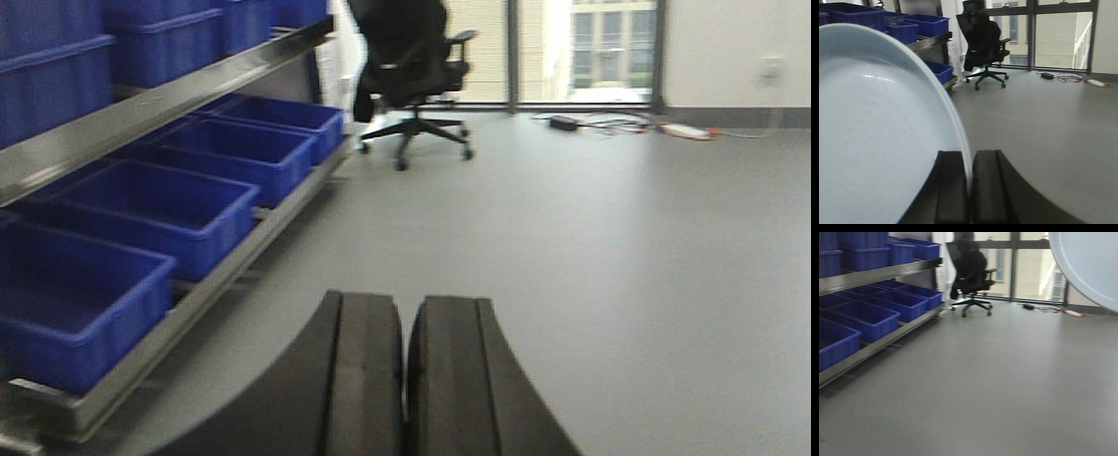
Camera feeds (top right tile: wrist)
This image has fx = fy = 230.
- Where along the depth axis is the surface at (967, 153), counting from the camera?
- 10.5 centimetres
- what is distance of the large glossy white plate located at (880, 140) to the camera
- 15.3 centimetres
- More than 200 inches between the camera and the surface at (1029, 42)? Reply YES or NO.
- NO
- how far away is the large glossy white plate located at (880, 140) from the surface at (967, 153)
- 7.5 centimetres
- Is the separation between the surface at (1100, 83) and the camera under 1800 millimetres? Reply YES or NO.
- NO
